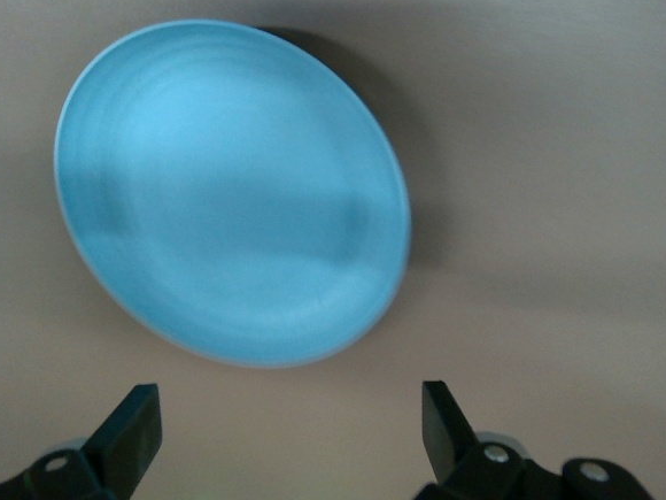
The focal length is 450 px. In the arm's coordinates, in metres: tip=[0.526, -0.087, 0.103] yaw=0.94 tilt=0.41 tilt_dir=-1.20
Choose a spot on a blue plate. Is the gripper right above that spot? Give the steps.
Blue plate: at (231, 189)
Spot straight below the gripper: (342, 251)
Error right in the picture ≈ -0.064 m
Error up in the picture ≈ 0.034 m
Picture right, in the arm's axes = (cos(yaw), sin(yaw)) = (cos(0.94), sin(0.94)) = (0.590, 0.808)
Picture up, in the arm's axes = (-sin(yaw), cos(yaw)) = (-0.808, 0.590)
Move = error right * picture right + error up * picture up = -0.064 * (0.590, 0.808) + 0.034 * (-0.808, 0.590) = (-0.065, -0.032) m
New position = tip + move = (0.526, -0.087) + (-0.065, -0.032) = (0.461, -0.119) m
Length of the move = sqrt((-0.065)^2 + (-0.032)^2) = 0.072 m
Lined up (within 0.02 m)? 0.072 >= 0.02, so no
